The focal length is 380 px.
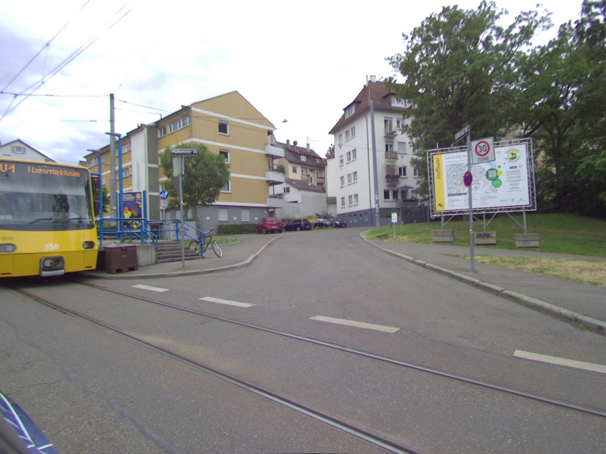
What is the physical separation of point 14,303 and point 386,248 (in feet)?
46.8

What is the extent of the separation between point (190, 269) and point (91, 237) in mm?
2941

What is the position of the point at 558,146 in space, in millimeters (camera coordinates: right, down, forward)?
(24537, -7472, 35480)

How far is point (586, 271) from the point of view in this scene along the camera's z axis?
363 inches

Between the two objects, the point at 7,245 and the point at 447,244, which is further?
the point at 447,244

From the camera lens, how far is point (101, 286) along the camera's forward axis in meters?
10.2

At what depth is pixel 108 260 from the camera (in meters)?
11.7

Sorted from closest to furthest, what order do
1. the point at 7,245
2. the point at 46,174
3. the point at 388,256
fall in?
the point at 7,245 → the point at 46,174 → the point at 388,256

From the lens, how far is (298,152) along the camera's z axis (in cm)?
7836

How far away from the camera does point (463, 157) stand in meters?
19.9

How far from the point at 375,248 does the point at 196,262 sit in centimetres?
873

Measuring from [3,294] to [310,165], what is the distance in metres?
66.8

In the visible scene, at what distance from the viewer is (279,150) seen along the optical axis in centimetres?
4172

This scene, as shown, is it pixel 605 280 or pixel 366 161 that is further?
pixel 366 161

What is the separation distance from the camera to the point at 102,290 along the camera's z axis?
381 inches

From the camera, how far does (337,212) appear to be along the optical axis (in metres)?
54.5

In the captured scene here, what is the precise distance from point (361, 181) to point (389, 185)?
3.86 metres

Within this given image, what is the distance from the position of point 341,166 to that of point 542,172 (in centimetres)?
2688

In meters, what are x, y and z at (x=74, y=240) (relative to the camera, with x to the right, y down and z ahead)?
(-6.42, 0.38, 10.85)

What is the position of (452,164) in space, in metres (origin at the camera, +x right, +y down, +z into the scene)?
(8.11, -3.27, 20.17)

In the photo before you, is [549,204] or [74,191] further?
[549,204]

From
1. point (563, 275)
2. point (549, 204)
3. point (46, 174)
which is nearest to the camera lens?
point (563, 275)

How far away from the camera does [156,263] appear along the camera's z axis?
1362 centimetres
